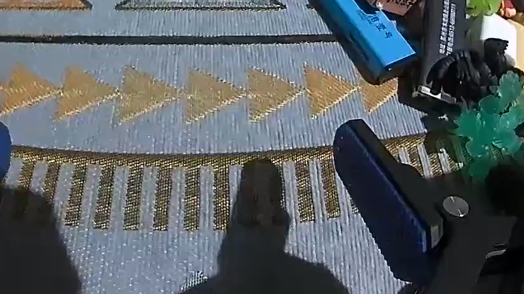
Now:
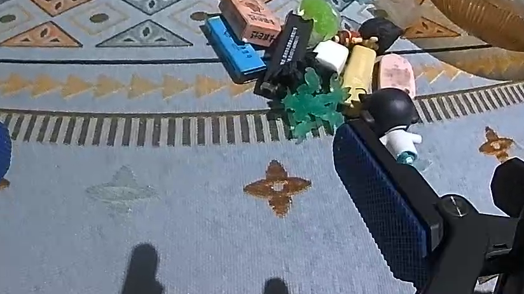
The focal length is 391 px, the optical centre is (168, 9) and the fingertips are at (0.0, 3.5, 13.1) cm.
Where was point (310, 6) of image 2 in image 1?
out of view
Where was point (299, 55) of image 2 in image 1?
[469, 39]
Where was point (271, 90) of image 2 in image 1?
[430, 99]
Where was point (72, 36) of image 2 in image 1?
out of view
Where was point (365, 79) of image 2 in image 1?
out of view
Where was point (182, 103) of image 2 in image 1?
[287, 127]
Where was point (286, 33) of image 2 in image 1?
out of view
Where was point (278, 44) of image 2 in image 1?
[430, 17]
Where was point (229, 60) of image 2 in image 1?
[358, 40]
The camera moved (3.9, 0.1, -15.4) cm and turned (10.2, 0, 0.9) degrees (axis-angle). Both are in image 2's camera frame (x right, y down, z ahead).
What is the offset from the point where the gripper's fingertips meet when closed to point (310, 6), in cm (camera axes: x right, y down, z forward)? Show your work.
In image 1: out of view, so can't triangulate
Depth ≈ 32.7 cm
Right of the camera ≈ 12.5 cm
Down from the camera ≈ -0.2 cm
Offset = (right, down, depth) - fingertips = (12.5, -0.2, 32.7) - (0.0, 3.5, 13.1) = (12.5, -3.7, 19.6) cm
If I closed now, would that point be between the fingertips? no
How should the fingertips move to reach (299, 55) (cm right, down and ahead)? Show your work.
In image 1: (469, 39)
Lens distortion: too large to triangulate
Depth ≈ 30.1 cm
Right of the camera ≈ 10.6 cm
Down from the camera ≈ 3.7 cm
Offset = (right, down, depth) - fingertips = (10.6, 3.7, 30.1) - (0.0, 3.5, 13.1) = (10.6, 0.2, 17.0) cm
If I closed now, would that point be between the fingertips? no
